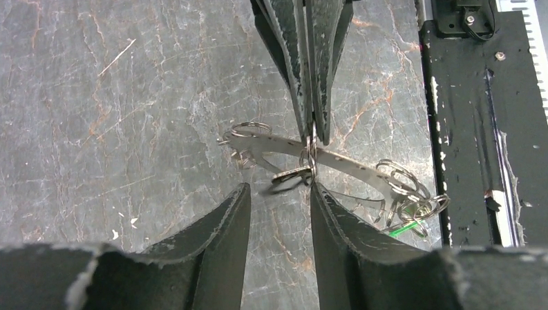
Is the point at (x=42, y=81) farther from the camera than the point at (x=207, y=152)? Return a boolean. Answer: True
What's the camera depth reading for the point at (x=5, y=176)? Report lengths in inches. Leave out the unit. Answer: 14.8
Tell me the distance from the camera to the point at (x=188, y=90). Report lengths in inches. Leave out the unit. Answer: 14.7
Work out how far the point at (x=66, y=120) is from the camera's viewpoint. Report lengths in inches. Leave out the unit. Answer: 15.2
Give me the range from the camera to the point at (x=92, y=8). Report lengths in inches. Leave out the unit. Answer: 16.9
